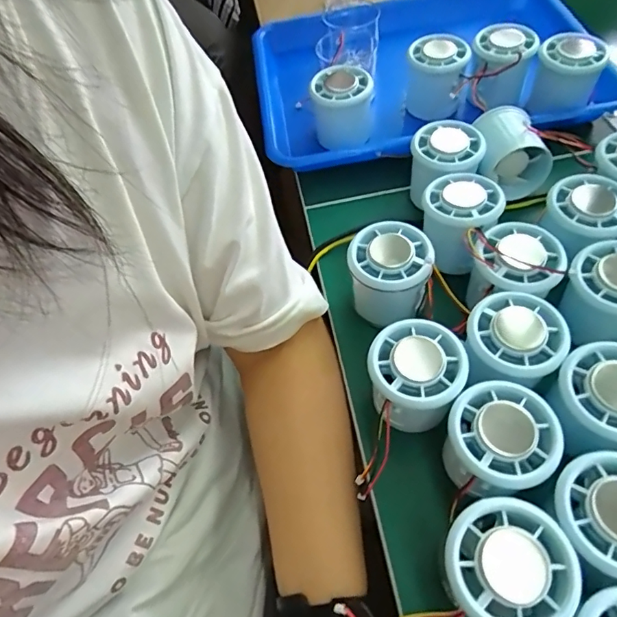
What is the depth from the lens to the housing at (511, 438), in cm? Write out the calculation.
Edge pixels: (443, 444), (564, 443)
True size across the view ≈ 6.9 cm
Size in pixels = sqrt((564 - 443)^2 + (444 - 443)^2) = 121 px
Focal length ≈ 480 px
Distance = focal length * true size / size in pixels = 480 * 6.9 / 121 = 27.4 cm
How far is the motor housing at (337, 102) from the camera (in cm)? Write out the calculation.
Edge pixels: (341, 65), (341, 149)
True size across the view ≈ 7.8 cm
Size in pixels = 149 - 65 = 84 px
Distance = focal length * true size / size in pixels = 480 * 7.8 / 84 = 44.6 cm
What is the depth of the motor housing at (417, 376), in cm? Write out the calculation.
Edge pixels: (417, 318), (417, 432)
True size across the view ≈ 7.1 cm
Size in pixels = 432 - 318 = 114 px
Distance = focal length * true size / size in pixels = 480 * 7.1 / 114 = 29.9 cm
